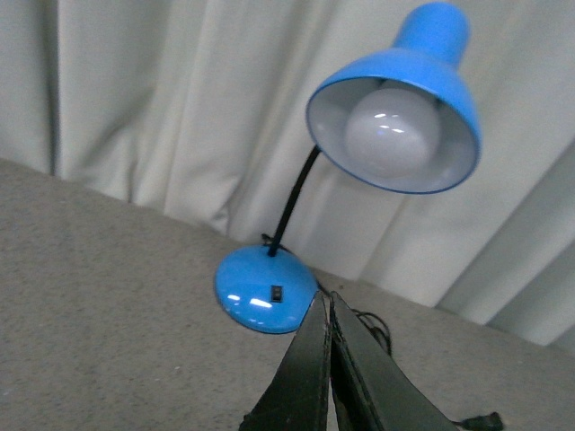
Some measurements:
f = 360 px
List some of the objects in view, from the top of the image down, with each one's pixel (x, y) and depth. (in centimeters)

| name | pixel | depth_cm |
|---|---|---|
| white curtain | [191, 111] | 41.5 |
| blue desk lamp | [402, 118] | 21.3 |

